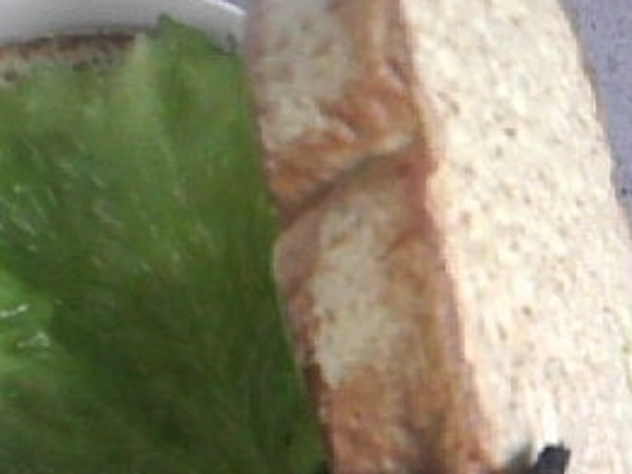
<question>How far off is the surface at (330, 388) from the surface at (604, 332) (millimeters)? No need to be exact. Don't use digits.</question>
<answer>forty-five millimetres</answer>
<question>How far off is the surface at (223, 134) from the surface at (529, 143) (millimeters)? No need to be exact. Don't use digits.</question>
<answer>sixty-nine millimetres</answer>
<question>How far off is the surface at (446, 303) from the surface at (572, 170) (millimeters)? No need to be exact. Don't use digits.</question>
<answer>forty-three millimetres</answer>
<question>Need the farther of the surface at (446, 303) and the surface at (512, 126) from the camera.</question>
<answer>the surface at (512, 126)</answer>
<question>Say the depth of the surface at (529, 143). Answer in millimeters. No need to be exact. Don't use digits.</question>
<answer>one hundred forty-two millimetres</answer>
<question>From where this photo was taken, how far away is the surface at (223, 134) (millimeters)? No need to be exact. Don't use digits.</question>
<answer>one hundred ninety-nine millimetres</answer>
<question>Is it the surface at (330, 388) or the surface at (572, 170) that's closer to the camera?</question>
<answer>the surface at (330, 388)</answer>
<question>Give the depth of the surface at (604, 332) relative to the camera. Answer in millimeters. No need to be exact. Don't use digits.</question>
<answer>one hundred forty-nine millimetres</answer>
